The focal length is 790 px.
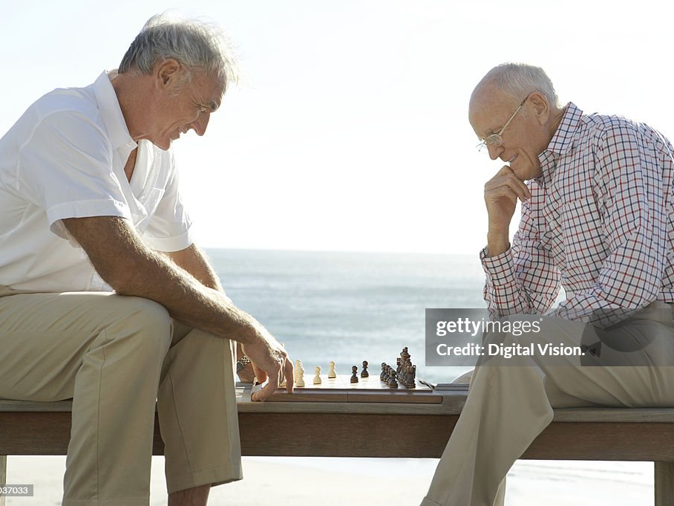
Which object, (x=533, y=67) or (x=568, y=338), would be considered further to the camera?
(x=533, y=67)

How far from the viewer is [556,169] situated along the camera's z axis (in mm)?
2500

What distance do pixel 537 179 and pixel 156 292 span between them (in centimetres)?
135

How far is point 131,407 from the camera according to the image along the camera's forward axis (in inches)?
75.6

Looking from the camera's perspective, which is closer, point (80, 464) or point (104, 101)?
point (80, 464)

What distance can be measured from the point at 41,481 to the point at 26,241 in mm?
3596

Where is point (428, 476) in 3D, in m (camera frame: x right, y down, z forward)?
(0.74, 1.81, 6.35)

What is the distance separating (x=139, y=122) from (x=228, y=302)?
0.63 metres

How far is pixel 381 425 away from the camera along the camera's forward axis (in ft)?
7.43

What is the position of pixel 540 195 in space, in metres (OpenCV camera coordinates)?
(0.69, -0.19, 2.65)

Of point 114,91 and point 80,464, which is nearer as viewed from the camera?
point 80,464

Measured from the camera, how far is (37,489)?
5011mm

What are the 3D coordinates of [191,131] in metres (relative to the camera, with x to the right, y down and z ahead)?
(-0.47, -0.40, 2.58)

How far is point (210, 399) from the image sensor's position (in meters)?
2.14

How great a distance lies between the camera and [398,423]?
227cm

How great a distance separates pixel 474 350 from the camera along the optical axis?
7.65 ft

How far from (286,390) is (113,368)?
560mm

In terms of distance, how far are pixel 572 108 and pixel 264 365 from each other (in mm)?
1281

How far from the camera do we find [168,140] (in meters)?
2.47

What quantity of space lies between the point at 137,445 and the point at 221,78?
44.3 inches

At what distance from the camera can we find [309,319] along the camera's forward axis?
23800 millimetres
